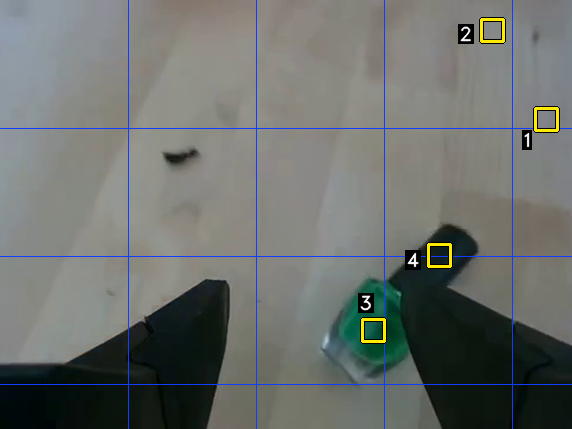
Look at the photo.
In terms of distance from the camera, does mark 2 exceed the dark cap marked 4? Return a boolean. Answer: true
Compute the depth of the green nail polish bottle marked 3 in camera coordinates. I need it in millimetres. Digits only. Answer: 124
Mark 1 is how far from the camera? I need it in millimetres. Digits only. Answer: 166
